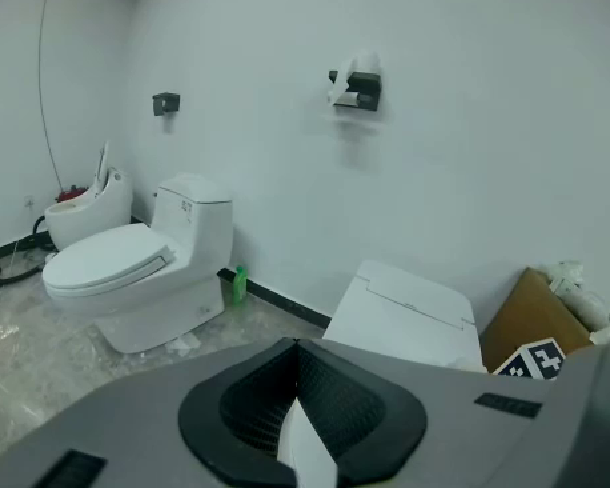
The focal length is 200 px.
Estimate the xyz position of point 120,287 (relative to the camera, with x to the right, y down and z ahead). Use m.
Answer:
(-0.561, 0.139, 0.475)

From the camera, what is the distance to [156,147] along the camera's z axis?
1.165 metres

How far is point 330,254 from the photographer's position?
0.888 meters

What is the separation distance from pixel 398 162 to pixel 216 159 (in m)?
0.887

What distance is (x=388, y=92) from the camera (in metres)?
0.580

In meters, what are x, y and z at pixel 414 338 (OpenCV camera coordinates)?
(0.257, 0.221, 0.419)

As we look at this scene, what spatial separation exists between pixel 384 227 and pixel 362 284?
0.955ft

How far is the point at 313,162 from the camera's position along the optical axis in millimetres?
778

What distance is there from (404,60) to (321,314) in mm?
1156

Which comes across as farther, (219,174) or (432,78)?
(219,174)

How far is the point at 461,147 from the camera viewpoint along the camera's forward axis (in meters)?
0.551

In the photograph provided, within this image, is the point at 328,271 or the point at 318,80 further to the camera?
the point at 328,271

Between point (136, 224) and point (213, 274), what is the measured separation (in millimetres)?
412

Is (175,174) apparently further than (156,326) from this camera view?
Yes

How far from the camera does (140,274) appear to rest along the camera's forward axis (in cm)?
53.1

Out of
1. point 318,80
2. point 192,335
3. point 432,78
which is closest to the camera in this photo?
point 432,78

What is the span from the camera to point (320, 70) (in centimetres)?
63.1

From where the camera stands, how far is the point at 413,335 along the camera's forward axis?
1.401 ft

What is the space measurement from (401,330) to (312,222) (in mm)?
563

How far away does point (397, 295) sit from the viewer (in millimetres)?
551

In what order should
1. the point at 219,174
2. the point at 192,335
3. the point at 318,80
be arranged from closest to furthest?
the point at 318,80
the point at 192,335
the point at 219,174

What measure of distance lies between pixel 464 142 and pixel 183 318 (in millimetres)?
1318

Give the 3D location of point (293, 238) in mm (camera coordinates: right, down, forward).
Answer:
(-53, -28, 938)
